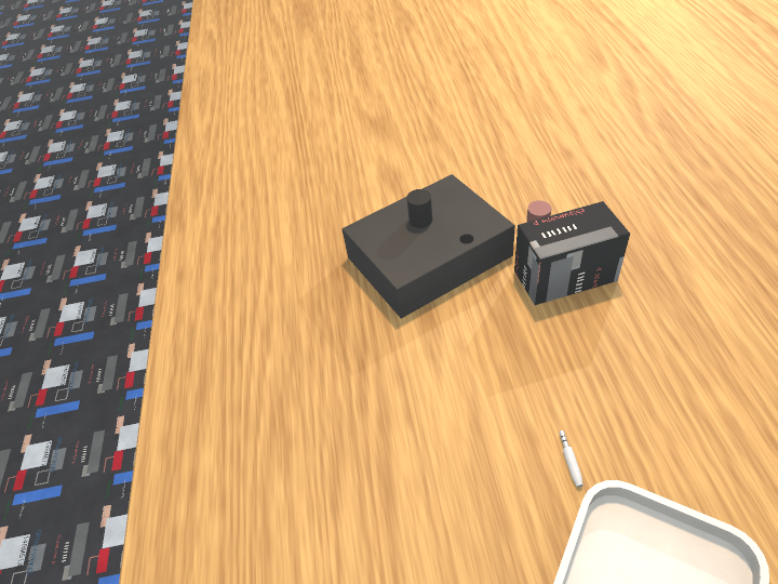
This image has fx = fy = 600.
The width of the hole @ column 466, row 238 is 12 mm.
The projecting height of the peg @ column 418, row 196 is 27 mm.
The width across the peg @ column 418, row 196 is 21 mm.
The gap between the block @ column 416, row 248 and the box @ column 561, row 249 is 16 mm.
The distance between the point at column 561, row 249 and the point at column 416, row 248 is 121 mm.
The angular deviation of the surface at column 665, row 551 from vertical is 90°.
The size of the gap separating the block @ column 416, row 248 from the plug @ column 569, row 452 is 159 mm.
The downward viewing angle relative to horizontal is 48°.
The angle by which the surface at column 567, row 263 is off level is 90°.
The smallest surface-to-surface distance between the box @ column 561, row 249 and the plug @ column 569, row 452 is 120 mm.
